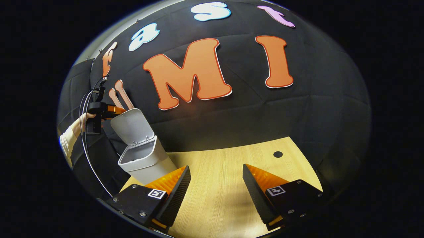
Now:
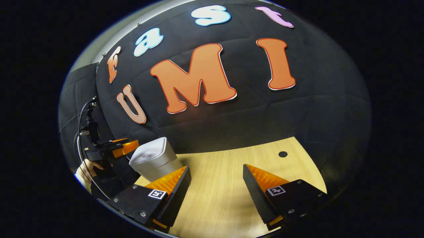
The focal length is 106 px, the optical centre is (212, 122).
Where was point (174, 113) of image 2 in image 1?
[165, 109]
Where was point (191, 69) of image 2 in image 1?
[185, 64]
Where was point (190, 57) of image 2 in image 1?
[185, 51]
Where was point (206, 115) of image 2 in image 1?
[199, 112]
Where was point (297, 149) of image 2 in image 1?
[292, 149]
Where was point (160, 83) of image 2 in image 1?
[153, 78]
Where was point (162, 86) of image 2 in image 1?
[154, 81]
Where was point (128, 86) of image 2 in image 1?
[120, 81]
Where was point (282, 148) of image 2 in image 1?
[277, 148]
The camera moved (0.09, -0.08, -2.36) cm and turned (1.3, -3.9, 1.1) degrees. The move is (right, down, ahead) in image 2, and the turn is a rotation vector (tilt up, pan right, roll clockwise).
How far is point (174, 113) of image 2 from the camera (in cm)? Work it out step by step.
Match in image 1: (165, 109)
Lens distortion: small
With the camera's turn undone = (165, 109) rotated by (-1.3, 3.9, -1.1) degrees = (173, 113)
Disparity in x = 173 - 174 = -1 px, too small to triangulate
Depth ~ 53.8 cm
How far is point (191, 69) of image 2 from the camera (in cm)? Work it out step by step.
Match in image 1: (185, 64)
Lens distortion: too large to triangulate
Depth ~ 40.6 cm
